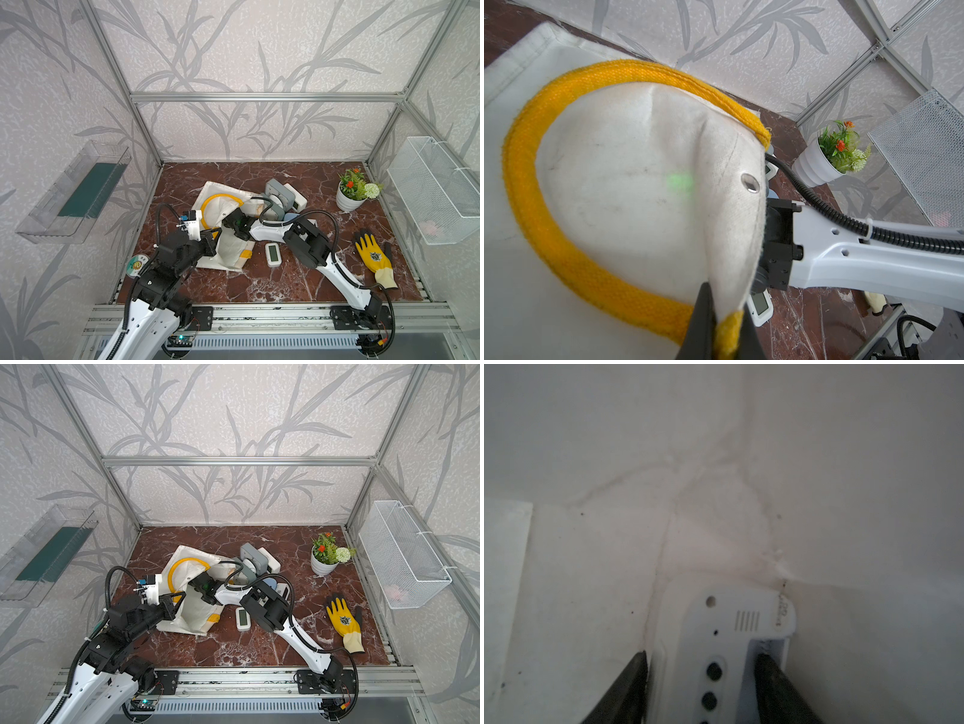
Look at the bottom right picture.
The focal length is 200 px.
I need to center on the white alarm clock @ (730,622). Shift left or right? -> Right, that's it.
